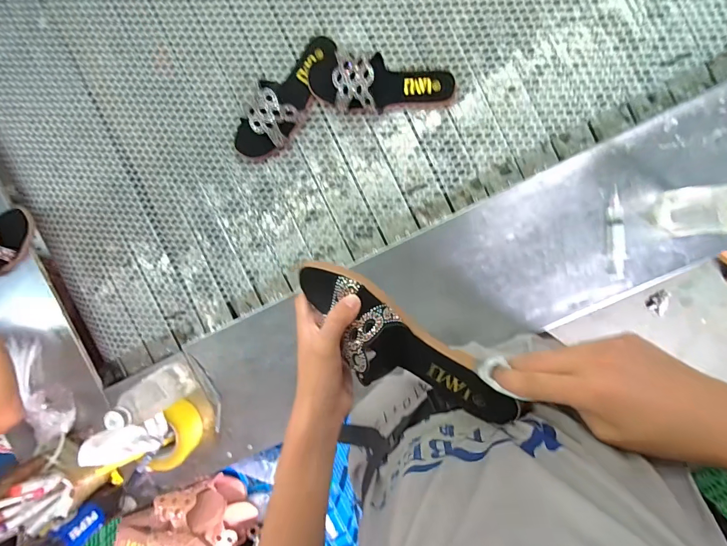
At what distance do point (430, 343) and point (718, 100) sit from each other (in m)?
0.629

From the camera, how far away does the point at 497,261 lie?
2.101 ft

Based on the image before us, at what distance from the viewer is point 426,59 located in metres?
0.655

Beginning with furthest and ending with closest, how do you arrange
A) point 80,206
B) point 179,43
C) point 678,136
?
1. point 80,206
2. point 179,43
3. point 678,136

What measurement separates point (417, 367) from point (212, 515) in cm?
60.8

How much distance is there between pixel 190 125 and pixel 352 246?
0.380m

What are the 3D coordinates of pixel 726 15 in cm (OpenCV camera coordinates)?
(58.1, -41.1, 60.5)

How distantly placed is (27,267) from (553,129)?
3.468 ft

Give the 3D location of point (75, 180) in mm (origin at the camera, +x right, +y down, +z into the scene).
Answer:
(-581, -186, 761)

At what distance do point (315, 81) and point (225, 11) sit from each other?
0.216 metres

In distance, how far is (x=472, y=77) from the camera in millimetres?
651

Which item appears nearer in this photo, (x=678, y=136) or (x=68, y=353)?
(x=678, y=136)

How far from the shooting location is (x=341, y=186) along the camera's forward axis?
687 mm

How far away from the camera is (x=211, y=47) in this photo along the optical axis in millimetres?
686

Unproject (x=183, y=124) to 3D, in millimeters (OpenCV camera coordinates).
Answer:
(-337, -279, 709)

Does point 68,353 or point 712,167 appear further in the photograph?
point 68,353

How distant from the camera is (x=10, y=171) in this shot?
0.772 m

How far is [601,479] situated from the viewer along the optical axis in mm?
228

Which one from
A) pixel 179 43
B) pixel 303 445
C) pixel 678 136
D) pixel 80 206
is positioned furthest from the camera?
pixel 80 206

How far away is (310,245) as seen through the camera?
0.701m

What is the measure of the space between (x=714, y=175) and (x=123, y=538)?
1.234m

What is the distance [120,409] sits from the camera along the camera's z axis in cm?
55.7
